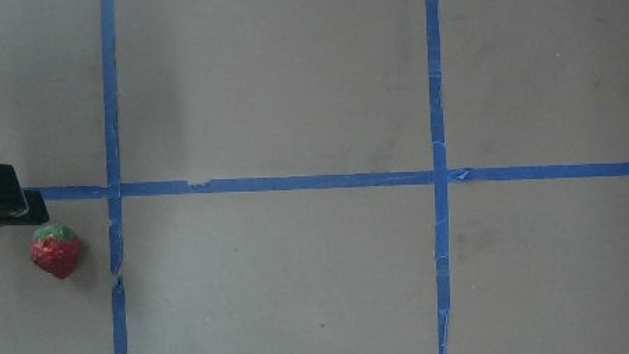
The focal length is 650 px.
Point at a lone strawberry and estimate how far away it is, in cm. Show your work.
Position in the image: (58, 251)
Endpoints: (51, 273), (61, 224)
Span in the image = √((61 − 51)² + (273 − 224)²) = 50 px
Real span ≈ 3.5 cm
Distance = focal length × real span / span in the image = 650 × 3.5 / 50 = 45.5 cm
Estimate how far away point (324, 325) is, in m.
0.490
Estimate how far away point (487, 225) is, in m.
0.492
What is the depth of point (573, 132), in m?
0.493
